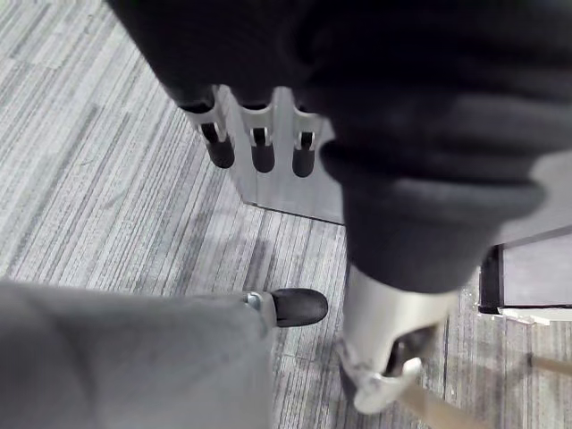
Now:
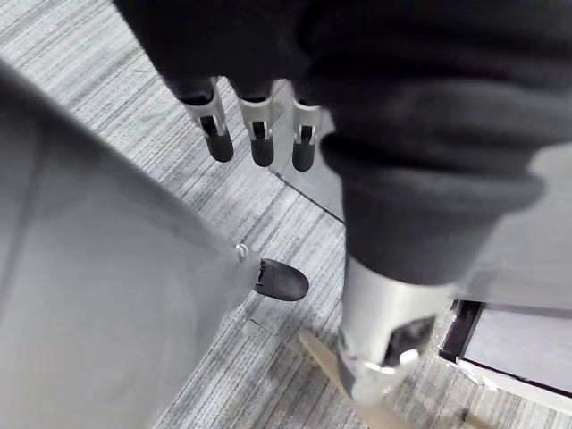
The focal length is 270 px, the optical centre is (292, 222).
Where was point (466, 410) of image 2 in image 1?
[529, 355]
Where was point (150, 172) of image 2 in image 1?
[132, 253]
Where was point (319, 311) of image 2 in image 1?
hidden
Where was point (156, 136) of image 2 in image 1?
[125, 216]
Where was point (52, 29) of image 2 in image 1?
out of view
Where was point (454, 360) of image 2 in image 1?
[497, 312]
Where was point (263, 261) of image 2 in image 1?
[274, 295]
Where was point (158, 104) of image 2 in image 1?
[115, 186]
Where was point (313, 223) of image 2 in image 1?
[306, 236]
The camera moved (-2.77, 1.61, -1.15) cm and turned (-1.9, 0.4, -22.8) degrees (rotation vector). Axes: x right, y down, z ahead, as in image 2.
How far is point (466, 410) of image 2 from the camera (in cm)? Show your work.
Same point in image 1: (529, 355)
Lens distortion: small
Without the rotation = (529, 355) rotated by (1.9, -0.4, 22.8) degrees = (455, 422)
Shift in y = 422 − 410 = 12 px
Pixels from centre = 422 − 222 = 200 px
Depth = (focal length × move down − pixels from centre × move ahead) / shift = (270 × 1.61 − 200 × (-1.15)) / 12 = (434.7 − (-230)) / 12 = 664.7 / 12 = 55.4 cm
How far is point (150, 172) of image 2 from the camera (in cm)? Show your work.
Same point in image 1: (132, 253)
Lens distortion: small
Without the rotation = (132, 253) rotated by (1.9, -0.4, 22.8) degrees = (132, 179)
Shift in x = 132 − 150 = -18 px
Pixels from centre = 132 − 292 = -160 px
Depth = (focal length × move right − pixels from centre × move ahead) / shift = (270 × (-2.77) − (-160) × (-1.15)) / (-18) = (-747.9 − 184) / (-18) = -931.9 / (-18) = 51.8 cm
